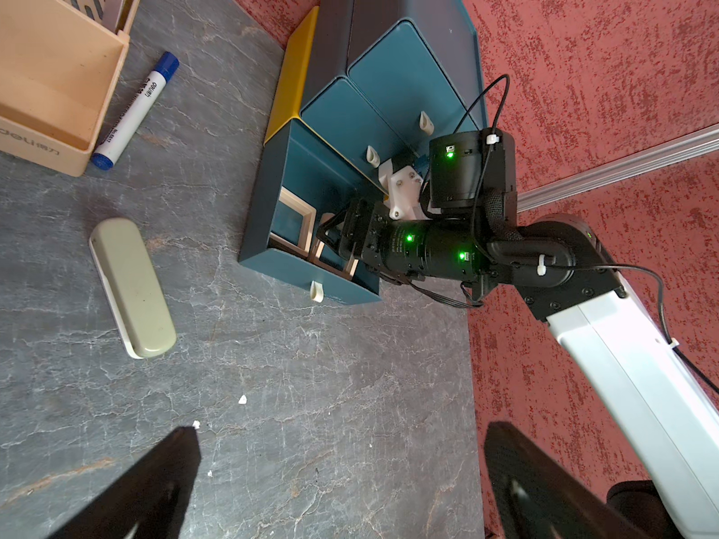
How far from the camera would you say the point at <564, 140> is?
Roughly 26.3 inches from the viewpoint.
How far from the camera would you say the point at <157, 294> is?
Roughly 9.1 inches from the viewpoint.
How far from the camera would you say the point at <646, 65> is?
Roughly 20.3 inches from the viewpoint.
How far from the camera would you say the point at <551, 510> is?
Roughly 2.8 inches from the viewpoint.
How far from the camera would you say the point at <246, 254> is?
Roughly 12.8 inches from the viewpoint.
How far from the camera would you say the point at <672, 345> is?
Roughly 9.6 inches from the viewpoint.
